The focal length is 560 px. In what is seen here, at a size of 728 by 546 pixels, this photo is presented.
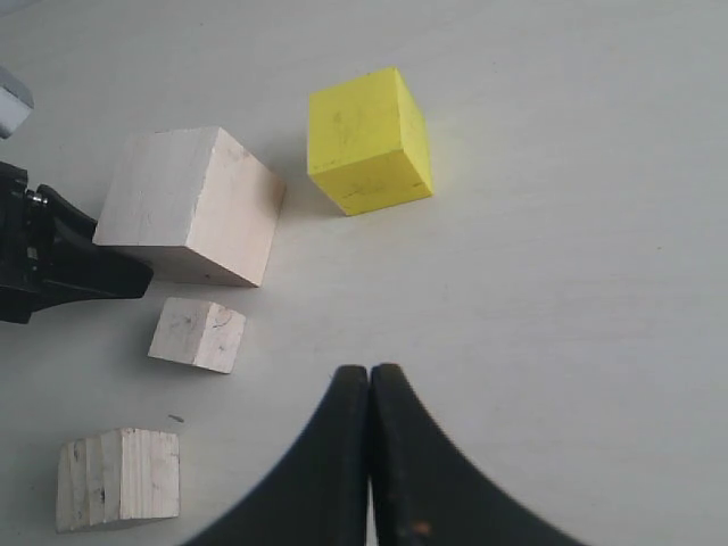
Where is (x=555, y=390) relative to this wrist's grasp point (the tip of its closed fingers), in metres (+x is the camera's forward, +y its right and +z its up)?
(0.170, 0.098, -0.038)

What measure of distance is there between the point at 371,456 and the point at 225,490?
28.0cm

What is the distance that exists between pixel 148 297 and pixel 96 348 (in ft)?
0.19

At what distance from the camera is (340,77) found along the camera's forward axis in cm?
43.4

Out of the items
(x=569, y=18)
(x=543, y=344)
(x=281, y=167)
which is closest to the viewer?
(x=543, y=344)

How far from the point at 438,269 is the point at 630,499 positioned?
15.3cm

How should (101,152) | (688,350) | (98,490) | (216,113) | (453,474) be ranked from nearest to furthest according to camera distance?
(453,474) → (688,350) → (98,490) → (216,113) → (101,152)

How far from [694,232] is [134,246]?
0.32m

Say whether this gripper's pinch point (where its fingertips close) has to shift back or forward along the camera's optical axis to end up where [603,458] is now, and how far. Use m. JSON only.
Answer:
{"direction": "forward", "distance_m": 0.151}

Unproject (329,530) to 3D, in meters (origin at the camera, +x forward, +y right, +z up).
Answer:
(0.062, -0.004, -0.031)

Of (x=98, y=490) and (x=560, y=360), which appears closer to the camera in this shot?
(x=560, y=360)

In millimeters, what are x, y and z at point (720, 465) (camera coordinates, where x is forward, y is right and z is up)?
(252, 160, -96)

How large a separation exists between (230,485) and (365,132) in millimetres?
229

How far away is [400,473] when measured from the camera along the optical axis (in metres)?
0.08

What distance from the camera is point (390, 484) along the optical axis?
0.07 m

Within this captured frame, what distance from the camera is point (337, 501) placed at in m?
0.07

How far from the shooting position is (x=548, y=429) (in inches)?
11.24

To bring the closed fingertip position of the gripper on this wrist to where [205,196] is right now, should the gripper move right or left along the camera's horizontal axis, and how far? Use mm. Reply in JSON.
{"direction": "left", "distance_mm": 94}

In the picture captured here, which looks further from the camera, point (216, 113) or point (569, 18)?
point (216, 113)

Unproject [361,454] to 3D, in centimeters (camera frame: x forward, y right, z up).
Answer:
(8.7, 0.0, -3.1)

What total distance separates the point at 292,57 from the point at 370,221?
177 millimetres

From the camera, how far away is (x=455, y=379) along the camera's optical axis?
31.3 cm

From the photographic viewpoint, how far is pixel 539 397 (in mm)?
292

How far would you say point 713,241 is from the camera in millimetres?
286

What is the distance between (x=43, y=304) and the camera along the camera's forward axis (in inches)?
13.85

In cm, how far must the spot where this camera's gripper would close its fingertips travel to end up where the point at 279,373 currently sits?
25.1

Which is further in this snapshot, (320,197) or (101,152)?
(101,152)
